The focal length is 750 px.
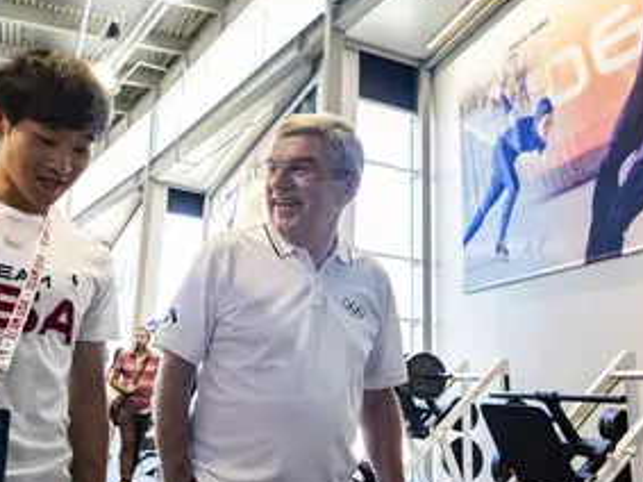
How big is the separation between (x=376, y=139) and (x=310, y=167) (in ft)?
21.5

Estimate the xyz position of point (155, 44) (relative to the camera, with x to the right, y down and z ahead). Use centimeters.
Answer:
(-250, -297, 1109)

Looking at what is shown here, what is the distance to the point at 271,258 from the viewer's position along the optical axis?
145 centimetres

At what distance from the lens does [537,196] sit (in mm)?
5813

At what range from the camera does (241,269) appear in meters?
1.43

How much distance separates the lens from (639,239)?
4.76 m

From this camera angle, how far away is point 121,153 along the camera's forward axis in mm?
13868

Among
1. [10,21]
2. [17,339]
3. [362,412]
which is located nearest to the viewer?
[17,339]

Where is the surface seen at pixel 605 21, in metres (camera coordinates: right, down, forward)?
(1.98, -1.54, 5.17)

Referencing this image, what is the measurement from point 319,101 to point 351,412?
6.46m

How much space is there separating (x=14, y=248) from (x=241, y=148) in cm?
976

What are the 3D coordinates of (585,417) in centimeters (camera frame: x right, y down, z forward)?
(158, 105, 459)

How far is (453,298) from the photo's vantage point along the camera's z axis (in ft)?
23.3

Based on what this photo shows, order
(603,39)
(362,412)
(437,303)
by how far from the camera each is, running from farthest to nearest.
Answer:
(437,303) → (603,39) → (362,412)

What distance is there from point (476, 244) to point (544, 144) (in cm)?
122

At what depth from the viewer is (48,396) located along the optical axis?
110 centimetres

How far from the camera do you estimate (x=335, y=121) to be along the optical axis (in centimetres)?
157

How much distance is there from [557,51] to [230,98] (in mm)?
4858

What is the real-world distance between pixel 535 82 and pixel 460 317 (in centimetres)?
224

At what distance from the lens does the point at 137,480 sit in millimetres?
7618

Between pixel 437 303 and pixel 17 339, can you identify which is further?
pixel 437 303

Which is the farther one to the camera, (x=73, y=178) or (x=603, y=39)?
(x=603, y=39)
